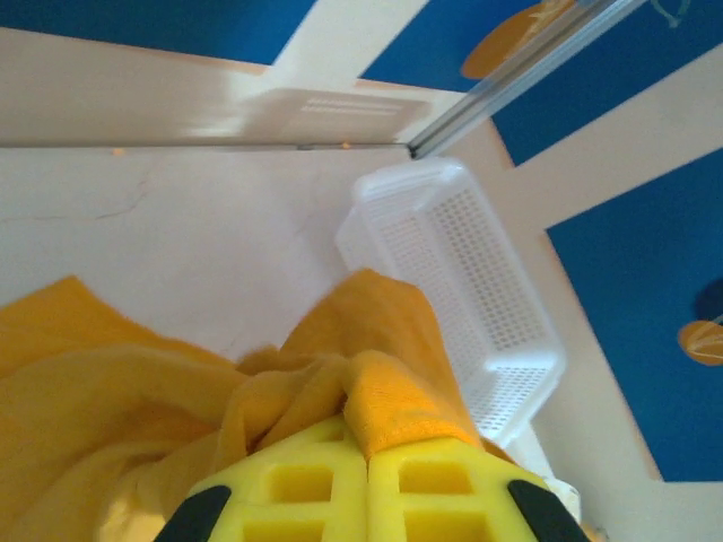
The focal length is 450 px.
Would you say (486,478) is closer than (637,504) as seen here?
Yes

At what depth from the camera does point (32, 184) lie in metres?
0.39

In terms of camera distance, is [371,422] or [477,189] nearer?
[371,422]

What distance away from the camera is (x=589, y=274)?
2.209 feet

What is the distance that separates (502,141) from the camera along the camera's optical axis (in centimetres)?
72.8

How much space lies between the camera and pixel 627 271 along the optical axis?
0.64 metres

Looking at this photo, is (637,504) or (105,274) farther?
(637,504)

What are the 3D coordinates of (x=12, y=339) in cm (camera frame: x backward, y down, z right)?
(-33.0, 5.2, -26.2)

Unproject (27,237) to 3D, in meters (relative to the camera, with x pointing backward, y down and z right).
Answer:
(-0.375, -0.028, -0.286)

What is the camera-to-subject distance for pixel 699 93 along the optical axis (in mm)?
541

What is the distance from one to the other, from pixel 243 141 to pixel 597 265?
0.54 metres

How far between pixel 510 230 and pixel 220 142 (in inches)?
18.83

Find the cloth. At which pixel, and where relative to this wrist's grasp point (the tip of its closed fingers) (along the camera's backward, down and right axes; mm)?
(391,388), offset (13, -13, 4)

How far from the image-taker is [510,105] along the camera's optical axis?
0.71 m

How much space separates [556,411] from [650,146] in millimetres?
440

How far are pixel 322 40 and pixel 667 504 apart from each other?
0.79 metres

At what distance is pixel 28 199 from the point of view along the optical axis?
1.268ft

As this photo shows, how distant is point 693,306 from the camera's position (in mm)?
589
